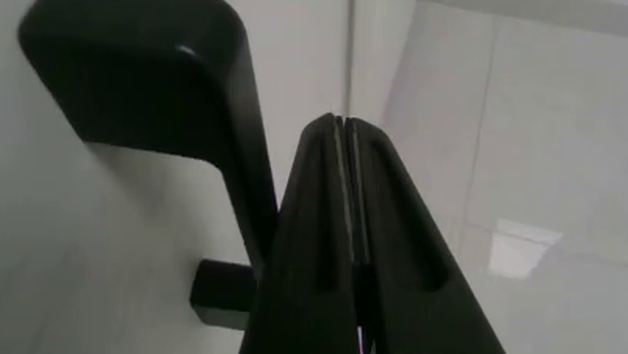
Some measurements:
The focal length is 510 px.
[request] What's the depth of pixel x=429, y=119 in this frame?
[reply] roughly 947 mm
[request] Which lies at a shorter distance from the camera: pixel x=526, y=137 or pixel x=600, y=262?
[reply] pixel x=600, y=262
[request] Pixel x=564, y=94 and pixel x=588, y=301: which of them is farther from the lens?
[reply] pixel x=564, y=94
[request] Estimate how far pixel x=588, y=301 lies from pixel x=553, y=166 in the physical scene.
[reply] roughly 239 mm
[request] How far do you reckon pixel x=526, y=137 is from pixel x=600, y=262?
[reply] roughly 248 mm
